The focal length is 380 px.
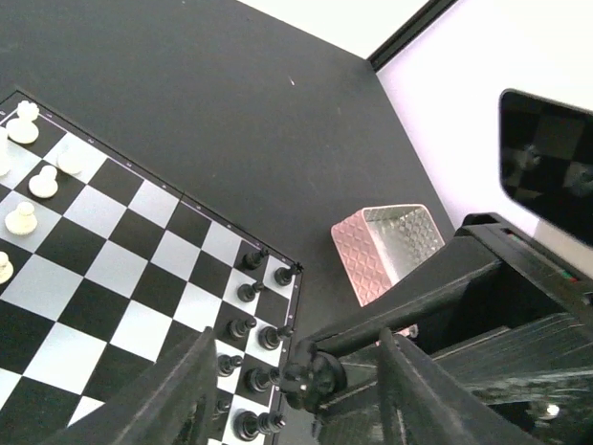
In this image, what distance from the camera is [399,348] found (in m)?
0.08

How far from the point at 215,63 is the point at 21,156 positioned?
0.27 m

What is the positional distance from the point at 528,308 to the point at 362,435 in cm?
6.7

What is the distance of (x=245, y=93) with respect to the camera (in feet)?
1.53

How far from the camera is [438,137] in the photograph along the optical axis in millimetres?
777

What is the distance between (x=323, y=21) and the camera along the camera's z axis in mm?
719

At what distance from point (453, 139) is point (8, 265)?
75.2 centimetres

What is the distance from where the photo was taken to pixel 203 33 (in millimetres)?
467

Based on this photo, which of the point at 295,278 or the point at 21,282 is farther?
the point at 295,278

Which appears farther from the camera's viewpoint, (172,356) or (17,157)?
(17,157)

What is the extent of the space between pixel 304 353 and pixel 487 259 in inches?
2.83

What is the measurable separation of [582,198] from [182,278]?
0.25 metres

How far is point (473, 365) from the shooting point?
0.328 feet

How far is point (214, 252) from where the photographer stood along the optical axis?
0.31m

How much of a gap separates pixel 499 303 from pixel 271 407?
0.21 meters

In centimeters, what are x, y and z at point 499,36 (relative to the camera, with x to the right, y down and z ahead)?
(37.8, -34.5, 69.1)

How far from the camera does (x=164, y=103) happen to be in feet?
1.22

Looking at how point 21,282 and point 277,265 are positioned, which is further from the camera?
point 277,265

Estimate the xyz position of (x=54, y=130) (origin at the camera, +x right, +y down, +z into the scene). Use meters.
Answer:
(-0.176, -0.067, 0.269)

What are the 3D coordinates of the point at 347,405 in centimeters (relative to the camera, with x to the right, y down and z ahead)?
(1.4, 4.9, 10.0)

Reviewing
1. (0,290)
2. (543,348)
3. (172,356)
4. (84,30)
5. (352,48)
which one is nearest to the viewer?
(172,356)

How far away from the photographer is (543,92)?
0.65m

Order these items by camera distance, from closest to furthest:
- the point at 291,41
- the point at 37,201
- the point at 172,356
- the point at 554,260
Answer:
the point at 172,356 < the point at 554,260 < the point at 37,201 < the point at 291,41
